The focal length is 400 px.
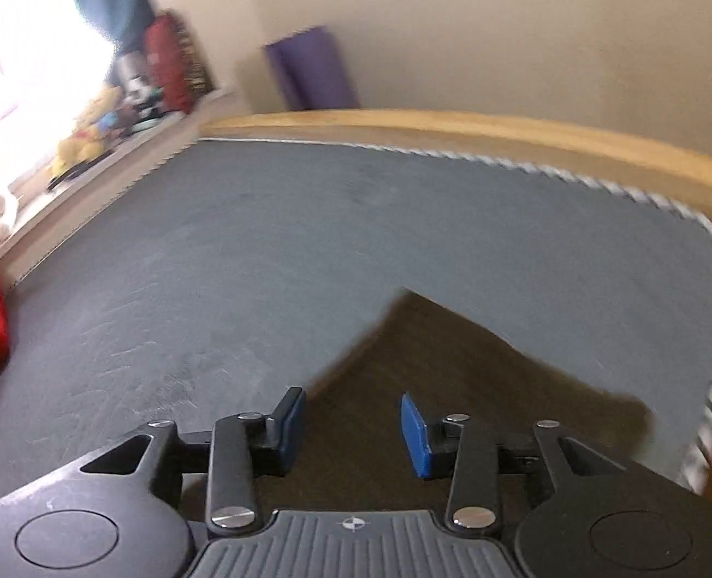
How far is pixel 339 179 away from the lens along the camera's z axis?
66.1 cm

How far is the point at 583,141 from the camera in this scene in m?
0.442

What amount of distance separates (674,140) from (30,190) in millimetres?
2240

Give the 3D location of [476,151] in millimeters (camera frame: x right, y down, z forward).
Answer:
(178, -204, 563)

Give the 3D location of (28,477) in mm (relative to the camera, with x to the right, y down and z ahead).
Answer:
(-445, 253, 376)

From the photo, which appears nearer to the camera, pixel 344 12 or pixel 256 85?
pixel 344 12

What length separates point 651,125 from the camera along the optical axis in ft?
2.158

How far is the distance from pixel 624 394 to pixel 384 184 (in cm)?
44.8

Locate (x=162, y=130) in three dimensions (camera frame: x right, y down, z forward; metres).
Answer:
(-0.684, -0.570, 1.267)

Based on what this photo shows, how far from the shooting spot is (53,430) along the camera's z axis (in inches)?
16.99

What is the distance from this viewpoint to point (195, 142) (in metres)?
1.355

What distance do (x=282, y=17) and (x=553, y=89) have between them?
99.9 cm

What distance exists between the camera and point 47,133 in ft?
4.584

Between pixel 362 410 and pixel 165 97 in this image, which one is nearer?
pixel 362 410

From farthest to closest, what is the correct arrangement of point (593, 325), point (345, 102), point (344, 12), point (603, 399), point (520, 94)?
point (345, 102) → point (344, 12) → point (520, 94) → point (593, 325) → point (603, 399)

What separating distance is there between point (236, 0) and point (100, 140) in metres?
0.746

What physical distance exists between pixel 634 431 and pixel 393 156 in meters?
0.559

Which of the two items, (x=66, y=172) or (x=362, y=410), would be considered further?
(x=66, y=172)

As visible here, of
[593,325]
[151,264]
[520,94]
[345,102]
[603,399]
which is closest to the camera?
[603,399]

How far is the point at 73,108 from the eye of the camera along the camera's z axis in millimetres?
1209

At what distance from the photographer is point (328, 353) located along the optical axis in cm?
38.3

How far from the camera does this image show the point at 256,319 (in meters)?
0.460

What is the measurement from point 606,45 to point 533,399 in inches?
31.60
